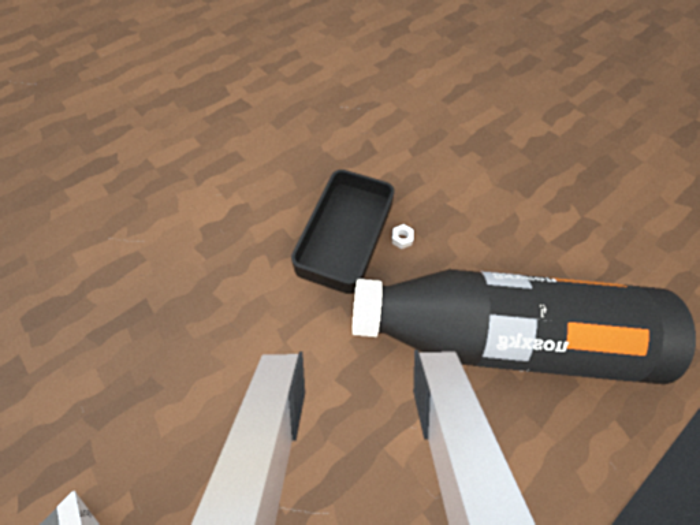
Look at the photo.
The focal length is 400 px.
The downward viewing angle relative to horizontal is 62 degrees.
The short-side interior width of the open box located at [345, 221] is 4.1 cm.
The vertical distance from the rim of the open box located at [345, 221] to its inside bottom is 1.4 cm.
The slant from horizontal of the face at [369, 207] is 0 degrees.
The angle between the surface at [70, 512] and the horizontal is 35 degrees.
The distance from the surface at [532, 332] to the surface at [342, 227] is 13.4 cm.
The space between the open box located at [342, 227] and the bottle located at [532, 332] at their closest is 0.6 cm.
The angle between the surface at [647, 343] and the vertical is 58 degrees.
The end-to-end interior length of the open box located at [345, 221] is 7.6 cm.
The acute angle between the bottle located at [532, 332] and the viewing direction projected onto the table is 86 degrees.
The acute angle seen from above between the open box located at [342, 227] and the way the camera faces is 19 degrees.
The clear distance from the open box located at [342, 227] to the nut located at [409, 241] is 0.7 cm.
